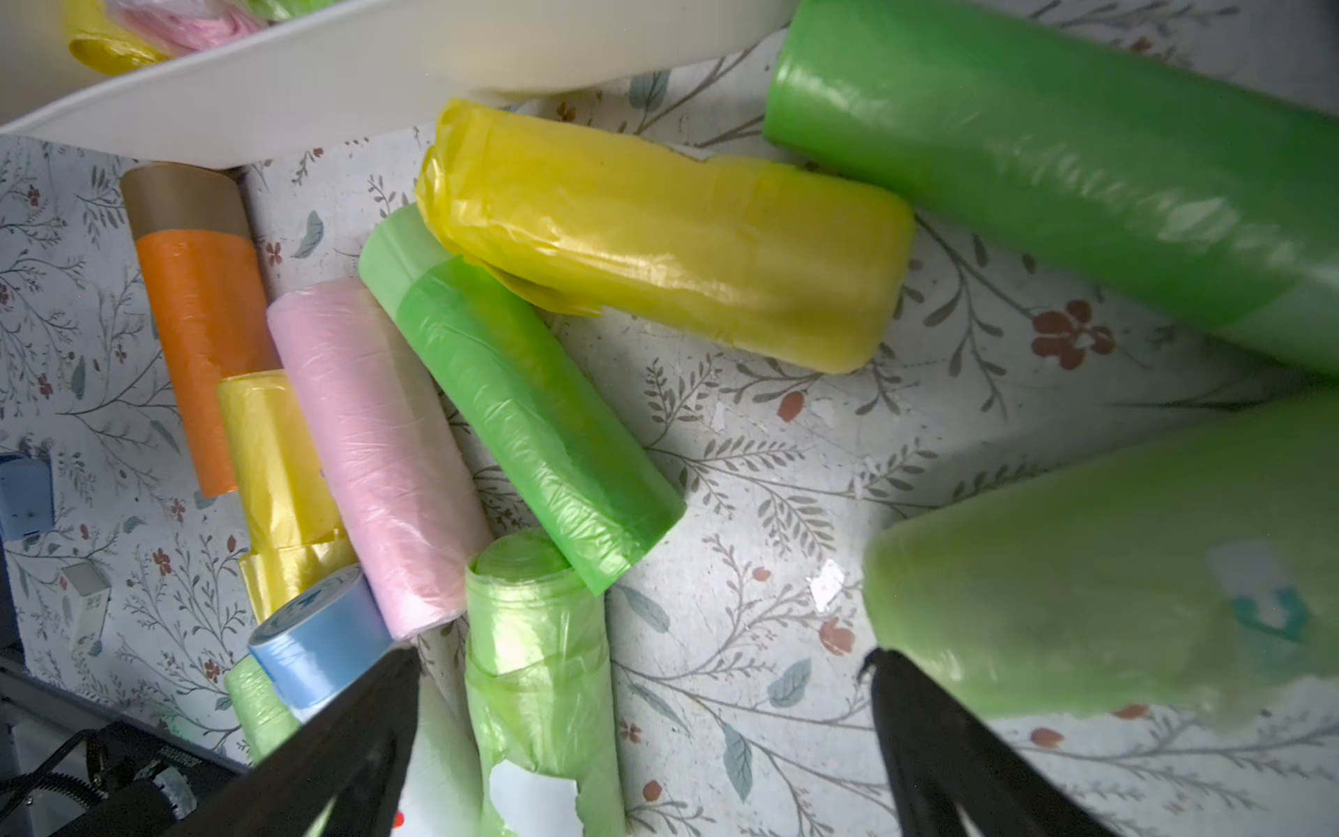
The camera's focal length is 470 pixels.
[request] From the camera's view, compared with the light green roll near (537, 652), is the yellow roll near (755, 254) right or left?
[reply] Right
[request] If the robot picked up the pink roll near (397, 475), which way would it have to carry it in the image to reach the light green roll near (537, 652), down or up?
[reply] Down
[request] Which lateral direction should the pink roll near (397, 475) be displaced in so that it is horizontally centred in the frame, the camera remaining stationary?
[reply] Right
